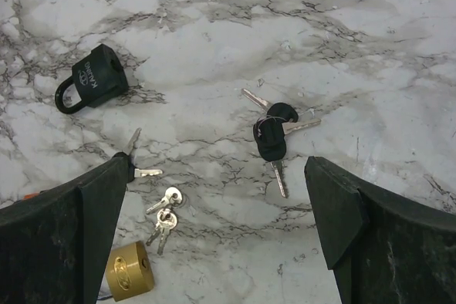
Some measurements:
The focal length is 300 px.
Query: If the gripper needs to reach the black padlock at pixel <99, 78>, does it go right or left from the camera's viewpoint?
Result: left
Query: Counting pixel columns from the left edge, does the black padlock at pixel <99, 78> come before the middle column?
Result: yes
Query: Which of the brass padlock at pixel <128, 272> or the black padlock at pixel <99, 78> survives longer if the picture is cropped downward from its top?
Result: the brass padlock
